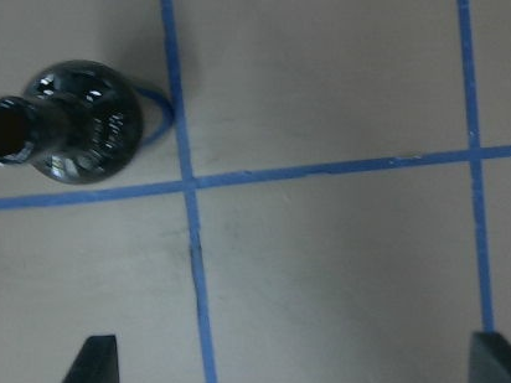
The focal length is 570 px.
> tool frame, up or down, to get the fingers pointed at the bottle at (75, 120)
For pointing at the bottle at (75, 120), the required vertical shift in the gripper's frame is up.
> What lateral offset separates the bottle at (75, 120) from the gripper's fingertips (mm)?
The side-to-side move that centers the gripper on the bottle at (75, 120) is 96 millimetres left.
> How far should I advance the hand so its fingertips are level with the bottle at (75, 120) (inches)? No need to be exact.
The remaining forward travel before the fingers are even with the bottle at (75, 120) is 5 inches.
